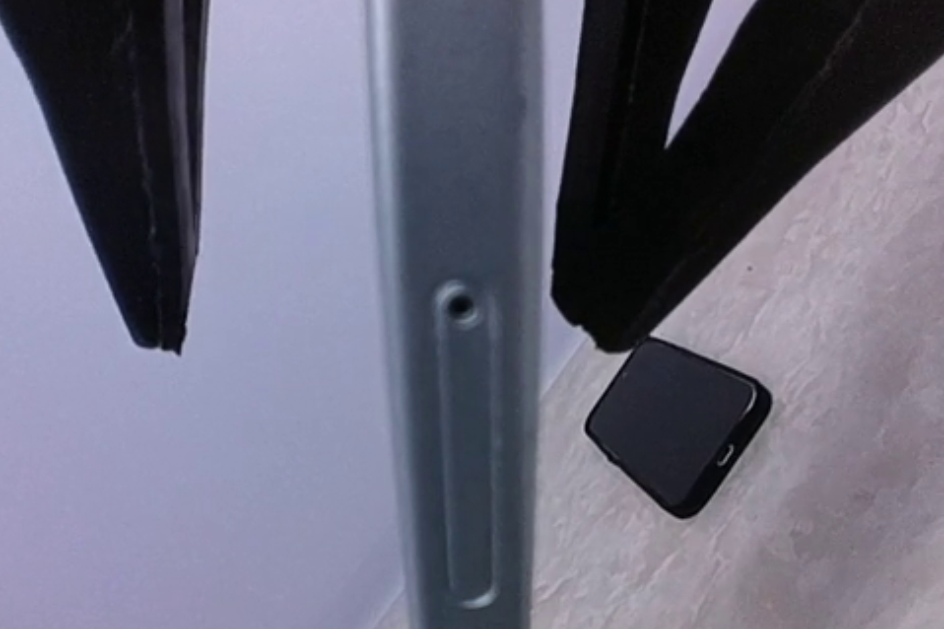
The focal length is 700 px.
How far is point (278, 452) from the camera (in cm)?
61.0
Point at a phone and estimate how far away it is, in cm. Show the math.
Pixel: (674, 420)
Opposite edges: (633, 480), (714, 364)
Apparent size = √((714 − 633)² + (480 − 364)²) = 141 px
True size ≈ 7.4 cm
Depth = focal length × true size ÷ apparent size = 700 × 7.4 ÷ 141 = 36.7 cm
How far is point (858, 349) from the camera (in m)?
0.267
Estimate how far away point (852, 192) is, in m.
0.330
